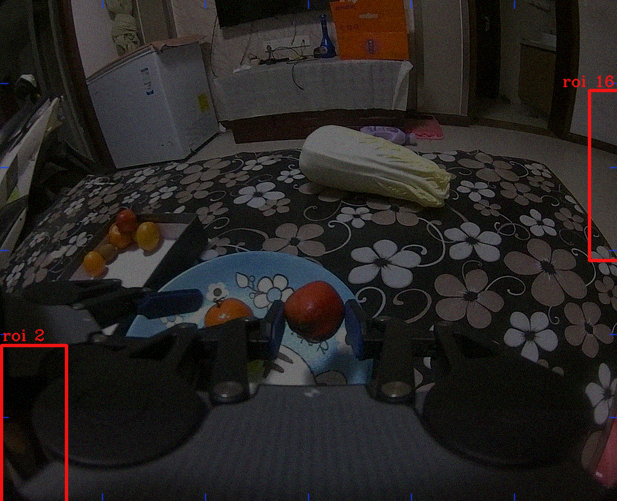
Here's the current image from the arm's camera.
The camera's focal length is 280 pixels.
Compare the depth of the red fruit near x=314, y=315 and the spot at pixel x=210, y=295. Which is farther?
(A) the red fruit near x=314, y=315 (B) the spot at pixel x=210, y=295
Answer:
B
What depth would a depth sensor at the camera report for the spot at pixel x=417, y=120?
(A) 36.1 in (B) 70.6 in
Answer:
B
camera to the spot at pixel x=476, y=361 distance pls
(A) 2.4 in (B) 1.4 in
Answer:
A
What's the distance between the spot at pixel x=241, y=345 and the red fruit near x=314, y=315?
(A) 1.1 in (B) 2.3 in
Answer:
B
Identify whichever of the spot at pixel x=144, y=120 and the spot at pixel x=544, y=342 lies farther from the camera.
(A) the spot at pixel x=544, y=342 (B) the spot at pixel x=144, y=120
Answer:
B
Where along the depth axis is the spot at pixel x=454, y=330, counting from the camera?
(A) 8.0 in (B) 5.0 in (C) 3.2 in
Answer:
C
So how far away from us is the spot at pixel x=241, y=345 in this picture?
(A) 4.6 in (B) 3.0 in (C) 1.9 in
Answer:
B
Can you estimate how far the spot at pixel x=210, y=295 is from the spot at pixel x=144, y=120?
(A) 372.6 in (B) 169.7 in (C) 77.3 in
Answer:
C
